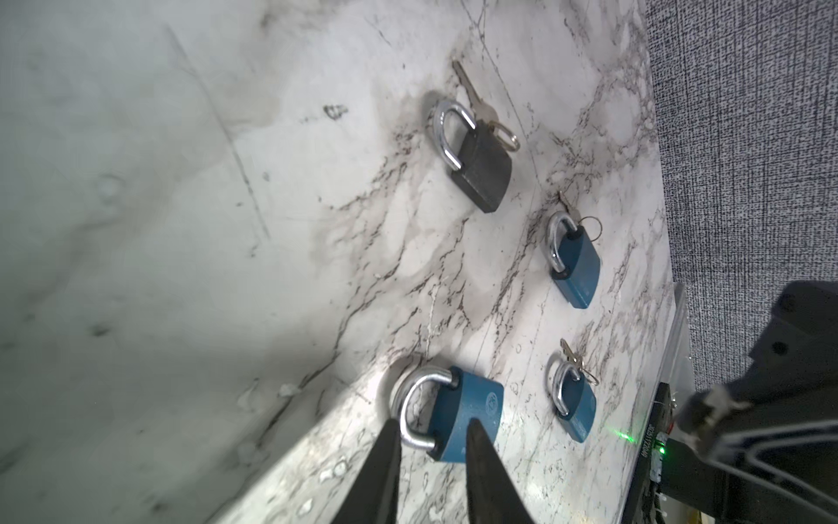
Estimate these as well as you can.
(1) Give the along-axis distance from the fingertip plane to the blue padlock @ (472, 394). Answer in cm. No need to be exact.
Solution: 3 centimeters
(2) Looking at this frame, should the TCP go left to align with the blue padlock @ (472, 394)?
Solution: no
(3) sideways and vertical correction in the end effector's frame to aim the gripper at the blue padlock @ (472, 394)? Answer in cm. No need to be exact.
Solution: right 2 centimeters and down 2 centimeters
